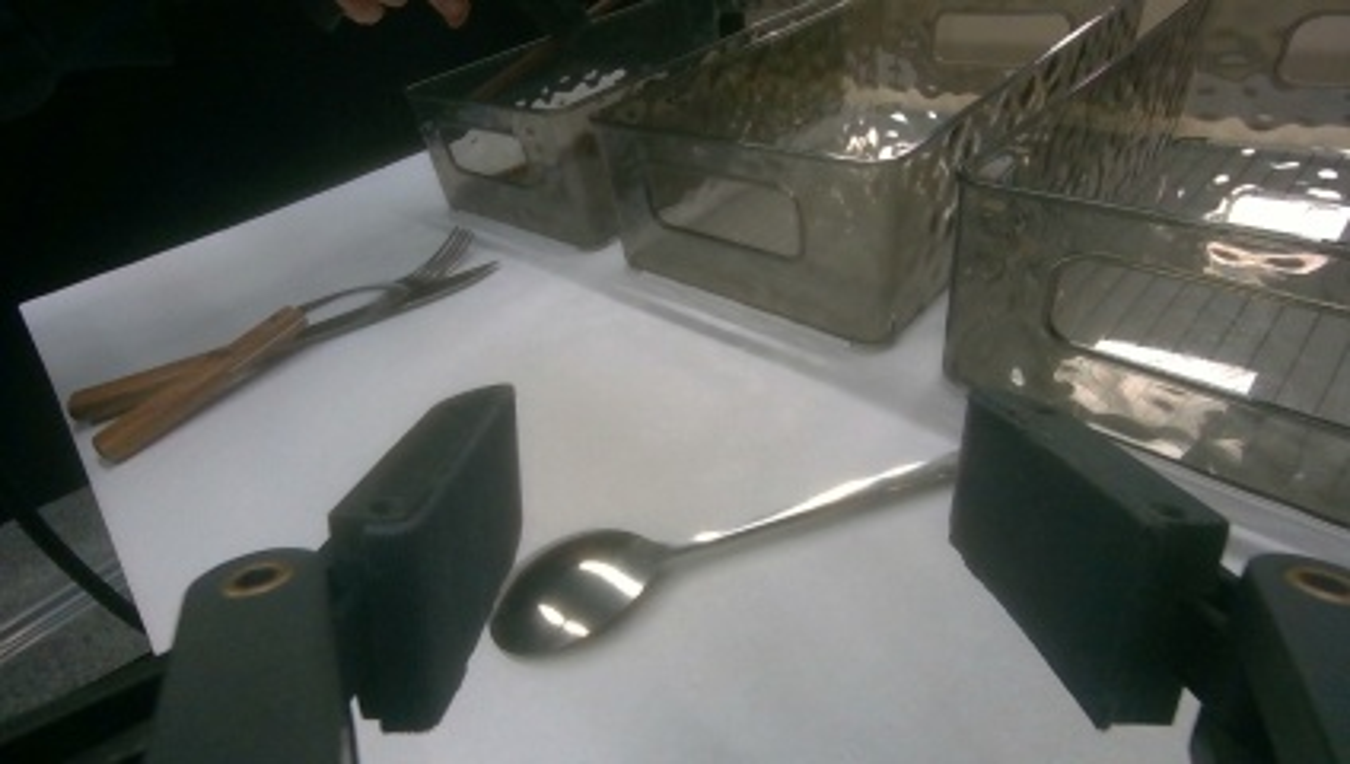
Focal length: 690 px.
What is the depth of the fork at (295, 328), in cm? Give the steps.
Physical size ≈ 18.6 cm
Edge pixels: (118, 417), (466, 243)
Size in pixels = √((466 − 118)² + (417 − 243)²) = 389 px
Depth = focal length × physical size ÷ size in pixels = 690 × 18.6 ÷ 389 = 33.0 cm
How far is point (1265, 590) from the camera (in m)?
0.061
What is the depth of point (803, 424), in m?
0.245
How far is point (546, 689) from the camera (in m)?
0.180
